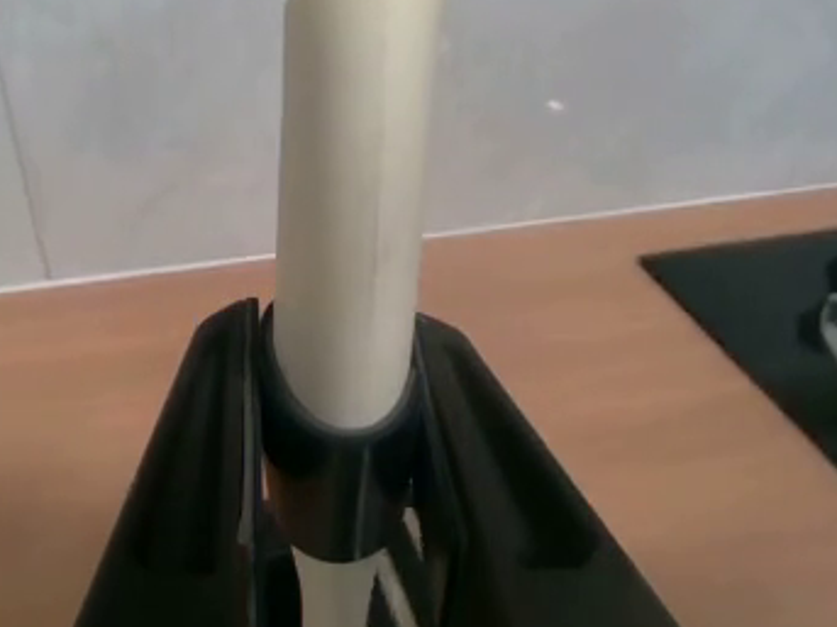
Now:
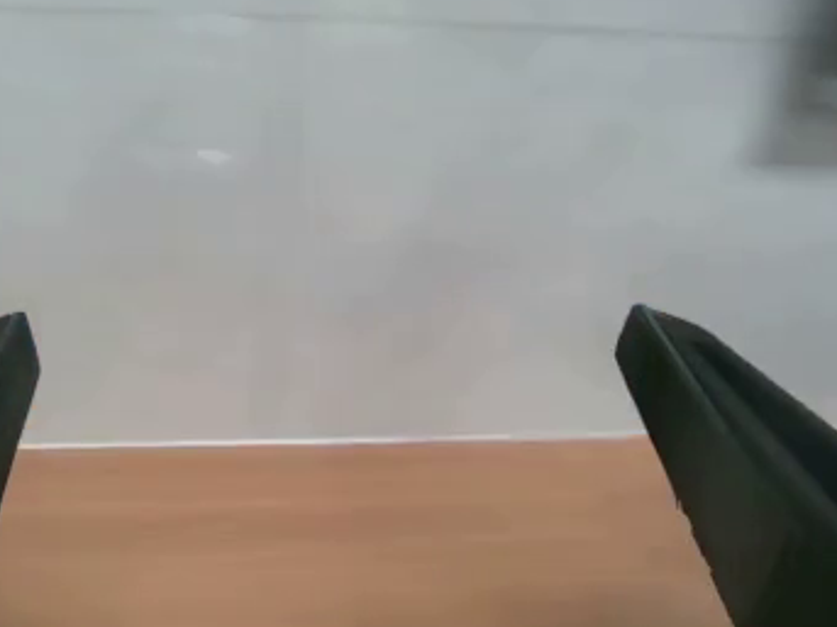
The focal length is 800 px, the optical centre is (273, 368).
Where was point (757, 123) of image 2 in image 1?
out of view
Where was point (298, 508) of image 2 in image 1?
[77, 340]
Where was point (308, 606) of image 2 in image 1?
[68, 452]
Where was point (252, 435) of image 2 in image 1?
[34, 263]
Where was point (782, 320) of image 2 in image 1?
[652, 61]
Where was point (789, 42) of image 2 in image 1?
out of view
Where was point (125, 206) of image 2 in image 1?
out of view
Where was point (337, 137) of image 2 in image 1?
out of view
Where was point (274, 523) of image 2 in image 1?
[44, 360]
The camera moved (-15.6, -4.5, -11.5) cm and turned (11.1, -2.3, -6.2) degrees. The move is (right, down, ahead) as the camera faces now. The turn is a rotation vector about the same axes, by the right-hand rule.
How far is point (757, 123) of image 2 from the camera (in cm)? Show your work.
In image 1: out of view, so can't triangulate
Depth by eye ≈ 72.5 cm
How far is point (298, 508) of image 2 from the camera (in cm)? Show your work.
In image 1: (77, 340)
Lens distortion: small
Corrected for the turn = (77, 340) rotated by (-11.1, 2.3, 6.2) degrees = (105, 476)
Disparity in x = 105 - 298 = -193 px
Pixels from centre = 105 - 273 = -168 px
Depth = (focal length * move right - pixels from centre * move ahead) / disparity = (800 * (-15.6) - (-168) * (-11.5)) / (-193) = (-12480 - 1932) / (-193) = -14412 / (-193) = 74.7 cm
